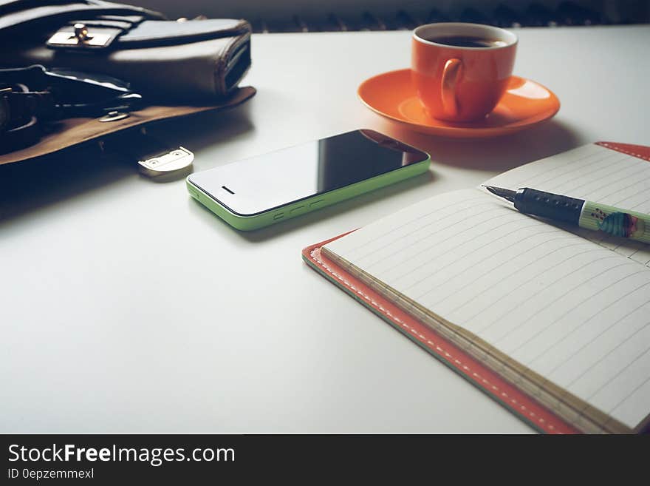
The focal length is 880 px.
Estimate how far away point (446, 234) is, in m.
0.43
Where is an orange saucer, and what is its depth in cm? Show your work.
Location: (495, 123)
Endpoints: (361, 100), (555, 113)
Size in the image = sqrt((555 - 361)^2 + (113 - 100)^2) = 194 px
True size ≈ 12.7 cm
Depth = focal length * true size / size in the image = 880 * 12.7 / 194 = 57.6 cm
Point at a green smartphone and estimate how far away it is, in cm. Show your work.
Location: (304, 178)
Endpoints: (198, 200), (426, 154)
Size in the image = sqrt((426 - 198)^2 + (200 - 154)^2) = 233 px
True size ≈ 12.6 cm
Depth = focal length * true size / size in the image = 880 * 12.6 / 233 = 47.6 cm
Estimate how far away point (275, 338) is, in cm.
38.7
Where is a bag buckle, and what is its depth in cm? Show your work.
Location: (80, 37)
Endpoints: (47, 40), (114, 35)
Size in the image = sqrt((114 - 47)^2 + (40 - 35)^2) = 67 px
True size ≈ 4.3 cm
Depth = focal length * true size / size in the image = 880 * 4.3 / 67 = 56.5 cm
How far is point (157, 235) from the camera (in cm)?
44.8
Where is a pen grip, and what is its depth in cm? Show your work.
Location: (549, 205)
Endpoints: (515, 197), (580, 212)
Size in the image = sqrt((580 - 515)^2 + (212 - 197)^2) = 67 px
True size ≈ 3.4 cm
Depth = focal length * true size / size in the image = 880 * 3.4 / 67 = 44.7 cm
